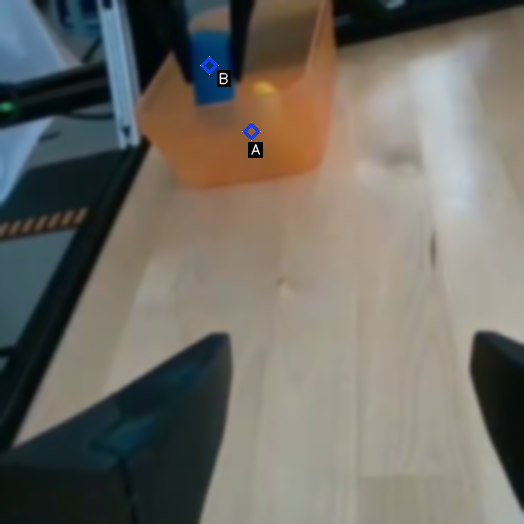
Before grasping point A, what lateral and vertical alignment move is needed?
left by 4.5 cm and up by 2.8 cm
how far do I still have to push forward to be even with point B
26.9 cm
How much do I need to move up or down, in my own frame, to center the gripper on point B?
up by 7.0 cm
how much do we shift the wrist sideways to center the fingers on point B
left by 7.3 cm
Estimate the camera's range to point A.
34.1 cm
